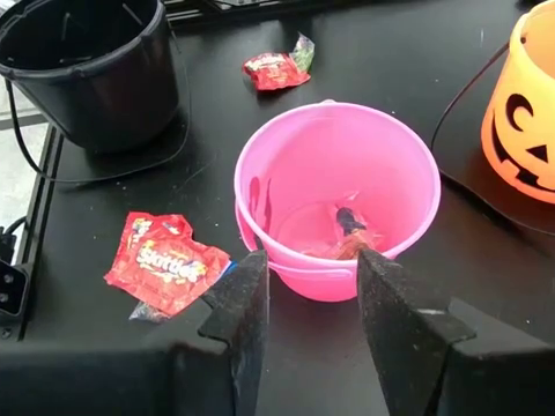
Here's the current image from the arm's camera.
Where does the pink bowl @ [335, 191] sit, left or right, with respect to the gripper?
right
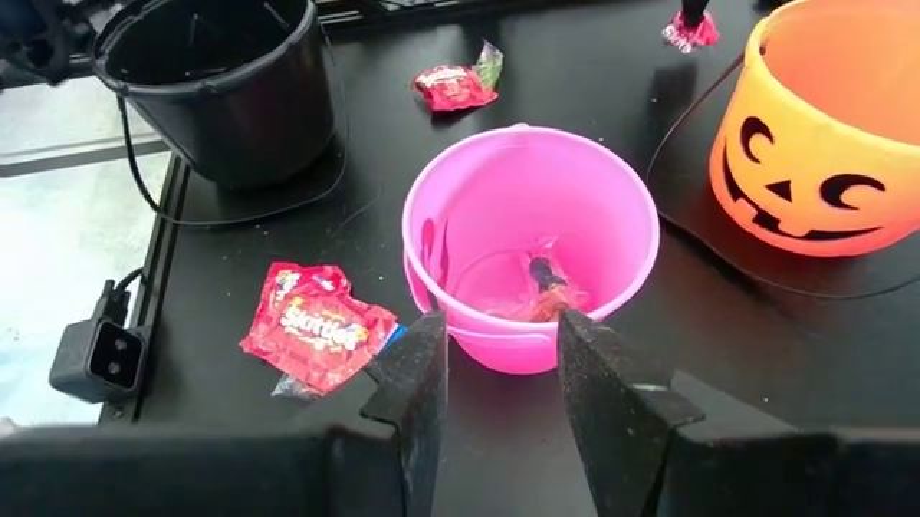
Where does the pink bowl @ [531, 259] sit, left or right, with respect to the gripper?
right
